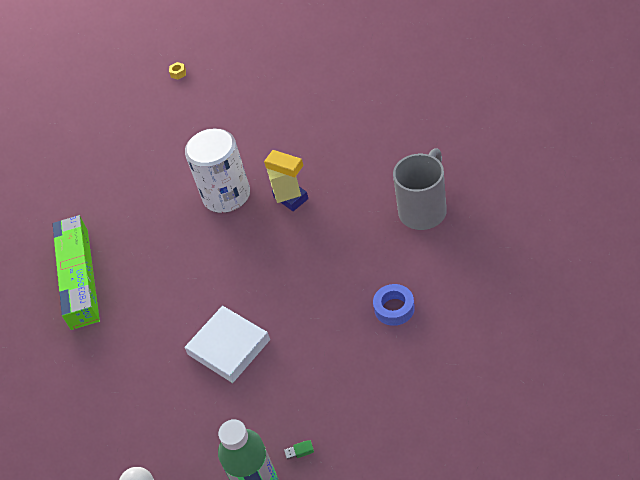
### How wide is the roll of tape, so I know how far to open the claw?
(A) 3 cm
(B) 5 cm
(B) 5 cm

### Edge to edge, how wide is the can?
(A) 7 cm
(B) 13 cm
(A) 7 cm

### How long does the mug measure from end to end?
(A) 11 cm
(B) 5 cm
(A) 11 cm

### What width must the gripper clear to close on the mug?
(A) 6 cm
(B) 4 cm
(A) 6 cm

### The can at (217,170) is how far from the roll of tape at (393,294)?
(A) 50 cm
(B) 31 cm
(B) 31 cm

